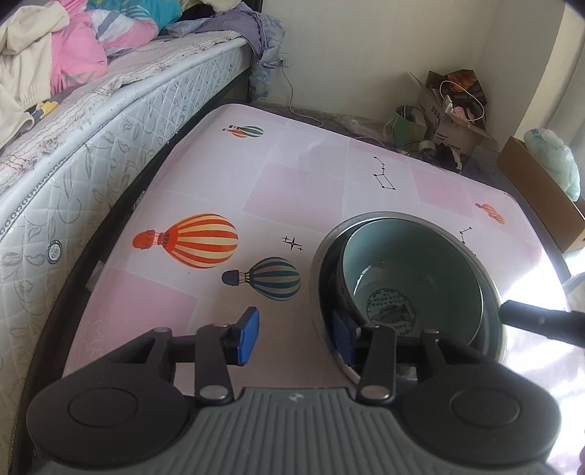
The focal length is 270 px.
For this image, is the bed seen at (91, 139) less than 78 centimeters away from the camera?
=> Yes
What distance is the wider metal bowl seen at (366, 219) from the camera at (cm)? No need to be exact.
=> Approximately 20 centimeters
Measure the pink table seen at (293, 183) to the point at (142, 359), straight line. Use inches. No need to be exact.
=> Approximately 10 inches
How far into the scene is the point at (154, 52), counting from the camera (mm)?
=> Approximately 601 millimeters
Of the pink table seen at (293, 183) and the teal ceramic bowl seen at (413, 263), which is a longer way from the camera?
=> The pink table
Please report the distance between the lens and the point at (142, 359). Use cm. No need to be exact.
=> Approximately 8 centimeters
